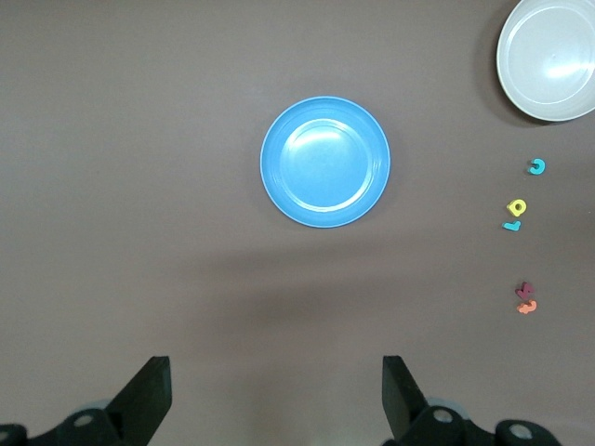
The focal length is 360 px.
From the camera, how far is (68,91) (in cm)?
54.6

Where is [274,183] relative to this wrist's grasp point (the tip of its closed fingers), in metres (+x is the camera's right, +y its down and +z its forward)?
(-0.030, -0.130, 0.397)

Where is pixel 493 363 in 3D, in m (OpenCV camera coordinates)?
(0.341, 0.242, 0.631)

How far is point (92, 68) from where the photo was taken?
0.541 meters

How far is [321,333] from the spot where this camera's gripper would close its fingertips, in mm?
470

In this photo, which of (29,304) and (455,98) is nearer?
(455,98)

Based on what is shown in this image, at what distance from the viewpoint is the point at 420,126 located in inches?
22.21

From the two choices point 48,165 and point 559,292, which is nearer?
point 48,165

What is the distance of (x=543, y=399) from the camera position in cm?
64.4

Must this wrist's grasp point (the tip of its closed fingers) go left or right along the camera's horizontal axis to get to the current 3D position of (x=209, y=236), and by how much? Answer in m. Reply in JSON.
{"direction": "left", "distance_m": 0.137}

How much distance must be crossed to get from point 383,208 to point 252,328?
0.298 meters

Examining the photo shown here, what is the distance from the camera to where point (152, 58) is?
0.540m

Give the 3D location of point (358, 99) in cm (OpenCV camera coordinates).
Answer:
(9.0, -19.7, 55.6)

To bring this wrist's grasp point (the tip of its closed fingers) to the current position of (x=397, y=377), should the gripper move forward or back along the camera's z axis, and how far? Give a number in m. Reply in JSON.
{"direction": "back", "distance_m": 0.036}

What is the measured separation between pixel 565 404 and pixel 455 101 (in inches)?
22.68

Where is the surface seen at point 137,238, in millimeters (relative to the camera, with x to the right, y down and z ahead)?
(-266, 18, 585)

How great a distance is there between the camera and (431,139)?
56.8 cm

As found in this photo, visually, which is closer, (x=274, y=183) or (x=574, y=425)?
(x=274, y=183)

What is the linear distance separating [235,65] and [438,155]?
1.131 feet

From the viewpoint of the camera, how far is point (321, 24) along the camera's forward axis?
1.760ft

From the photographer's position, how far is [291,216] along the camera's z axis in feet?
1.854

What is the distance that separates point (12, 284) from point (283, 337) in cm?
45.9

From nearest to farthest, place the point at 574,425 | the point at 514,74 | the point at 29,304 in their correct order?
the point at 514,74 < the point at 29,304 < the point at 574,425

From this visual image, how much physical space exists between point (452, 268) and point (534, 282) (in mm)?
146

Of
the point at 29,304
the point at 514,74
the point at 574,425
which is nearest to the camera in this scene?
the point at 514,74

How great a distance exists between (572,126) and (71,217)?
0.816m

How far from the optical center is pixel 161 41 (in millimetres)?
536
